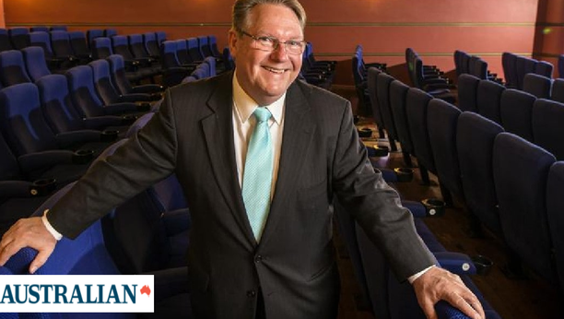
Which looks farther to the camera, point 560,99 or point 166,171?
point 560,99

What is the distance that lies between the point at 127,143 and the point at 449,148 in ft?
5.26

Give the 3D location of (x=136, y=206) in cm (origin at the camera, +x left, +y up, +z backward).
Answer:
(39, -13, -140)

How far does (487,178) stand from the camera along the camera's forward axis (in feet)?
6.30

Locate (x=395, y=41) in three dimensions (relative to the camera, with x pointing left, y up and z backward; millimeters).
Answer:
(-1550, 1616, -7128)

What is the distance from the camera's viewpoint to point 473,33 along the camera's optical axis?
7.05 meters

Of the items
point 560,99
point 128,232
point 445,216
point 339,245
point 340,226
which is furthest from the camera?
point 560,99

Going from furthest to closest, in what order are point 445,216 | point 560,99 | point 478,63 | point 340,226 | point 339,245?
1. point 478,63
2. point 560,99
3. point 445,216
4. point 339,245
5. point 340,226

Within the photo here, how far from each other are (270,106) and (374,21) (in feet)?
21.0

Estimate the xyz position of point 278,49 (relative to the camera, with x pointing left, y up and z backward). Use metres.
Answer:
(0.01, 0.20, -0.94)

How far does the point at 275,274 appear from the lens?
1016 millimetres

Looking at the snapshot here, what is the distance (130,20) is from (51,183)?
595cm

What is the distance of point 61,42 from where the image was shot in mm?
5818

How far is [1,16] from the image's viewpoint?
7196 millimetres

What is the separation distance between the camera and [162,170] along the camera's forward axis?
1.03 meters

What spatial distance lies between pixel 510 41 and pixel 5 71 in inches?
243

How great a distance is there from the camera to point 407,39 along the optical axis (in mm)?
7106

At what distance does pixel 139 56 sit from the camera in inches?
242

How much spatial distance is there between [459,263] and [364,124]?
366cm

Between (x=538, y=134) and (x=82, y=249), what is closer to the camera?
(x=82, y=249)

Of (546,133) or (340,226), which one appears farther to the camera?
(546,133)

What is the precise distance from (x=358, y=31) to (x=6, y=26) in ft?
16.4

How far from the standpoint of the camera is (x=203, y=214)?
102 centimetres
